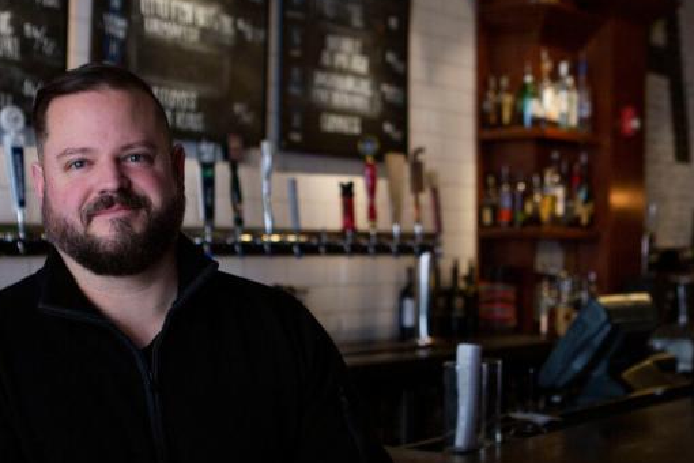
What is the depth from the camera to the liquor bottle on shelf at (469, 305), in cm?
609.0
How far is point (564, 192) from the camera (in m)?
6.613
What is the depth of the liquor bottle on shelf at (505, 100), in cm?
637.9
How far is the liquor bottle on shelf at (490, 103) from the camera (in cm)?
643.0
